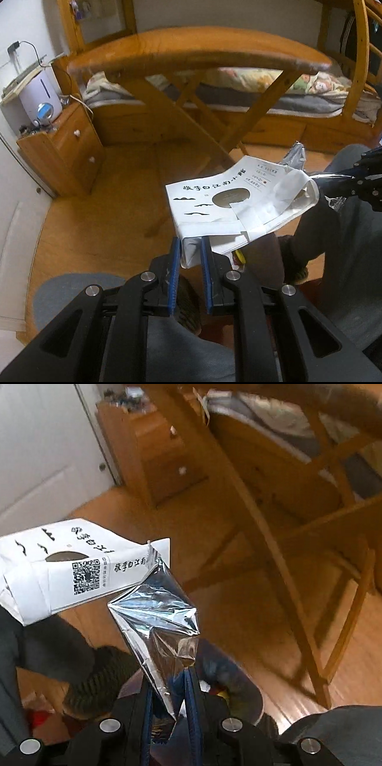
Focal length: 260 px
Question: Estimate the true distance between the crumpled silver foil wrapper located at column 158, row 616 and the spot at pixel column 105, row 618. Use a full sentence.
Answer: The estimated distance from the spot at pixel column 105, row 618 to the crumpled silver foil wrapper located at column 158, row 616 is 82.3 cm.

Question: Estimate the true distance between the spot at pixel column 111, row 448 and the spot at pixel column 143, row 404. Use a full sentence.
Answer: The estimated distance from the spot at pixel column 143, row 404 to the spot at pixel column 111, row 448 is 33.1 cm.

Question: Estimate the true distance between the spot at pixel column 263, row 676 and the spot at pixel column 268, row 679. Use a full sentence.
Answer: The estimated distance from the spot at pixel column 268, row 679 to the spot at pixel column 263, row 676 is 1.7 cm.

